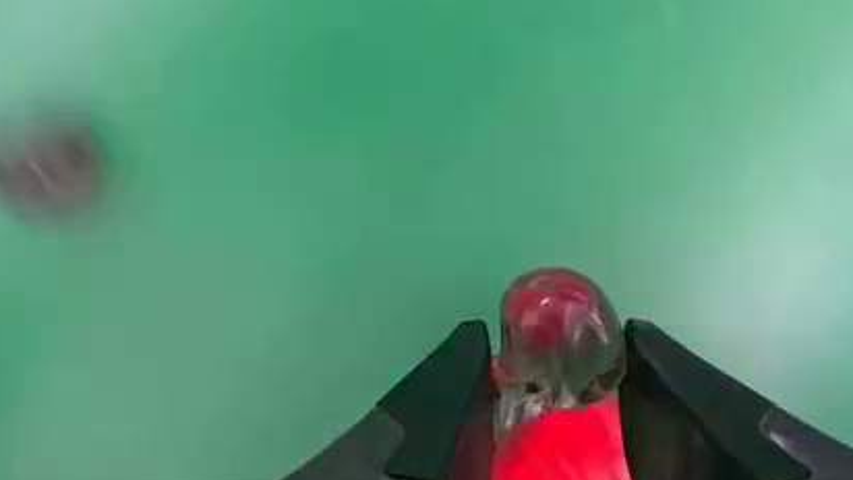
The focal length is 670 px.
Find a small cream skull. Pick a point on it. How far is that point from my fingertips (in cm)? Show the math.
Where the fingertips would meet: at (557, 355), depth ≈ 11.0 cm
Small cream skull: at (560, 365), depth ≈ 9.0 cm
Forward = object depth − fingertip depth = 9.0 − 11.0 = -2.0 cm
Right of the fingertips ≈ -0.1 cm
Down from the fingertips ≈ -0.2 cm
Distance = √(forward² + right² + down²) = √((-2.0)² + (-0.1)² + (-0.2)²) = 2.0 cm
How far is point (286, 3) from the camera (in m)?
0.140
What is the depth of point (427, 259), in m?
0.176
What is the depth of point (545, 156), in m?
0.182
